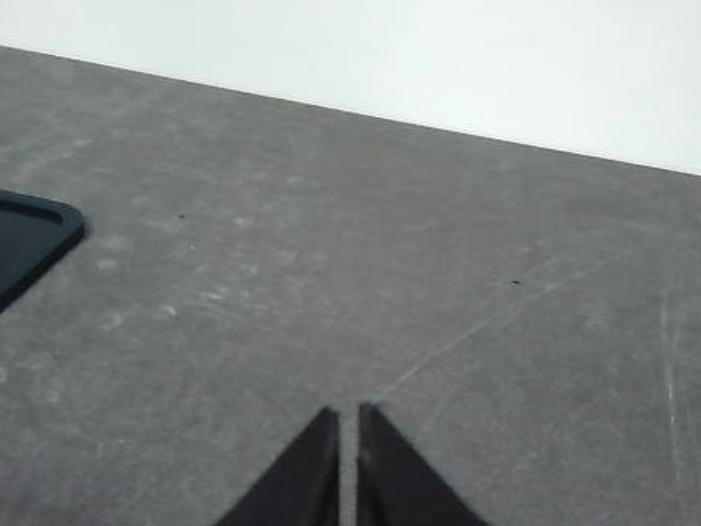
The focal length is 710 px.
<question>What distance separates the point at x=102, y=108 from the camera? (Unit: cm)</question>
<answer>62.7</answer>
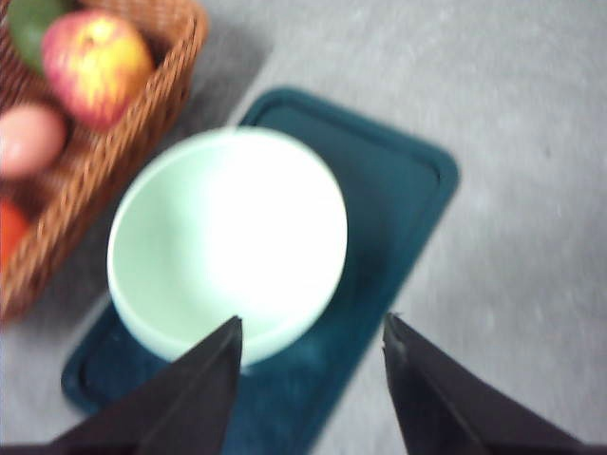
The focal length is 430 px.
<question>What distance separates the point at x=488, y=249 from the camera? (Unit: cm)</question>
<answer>27.3</answer>
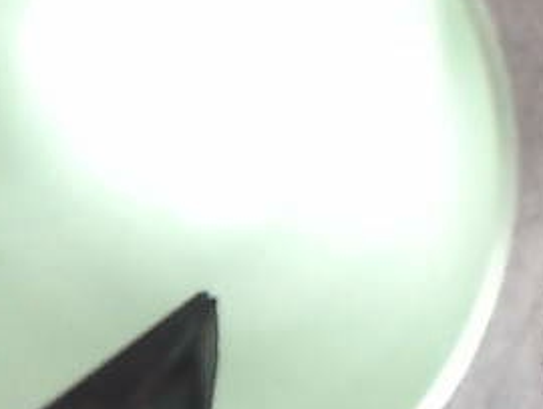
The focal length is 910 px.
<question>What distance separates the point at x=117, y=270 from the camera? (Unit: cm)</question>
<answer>22.1</answer>
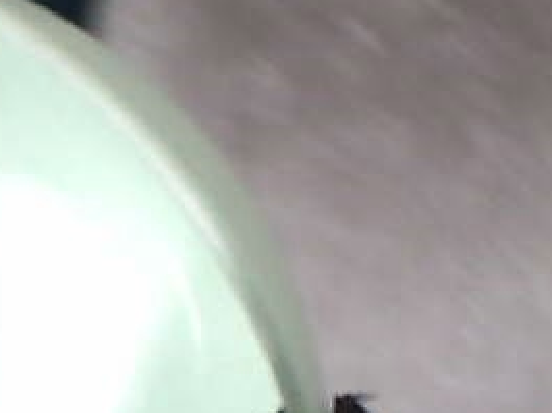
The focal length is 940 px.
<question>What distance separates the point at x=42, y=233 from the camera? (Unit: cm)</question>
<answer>15.0</answer>
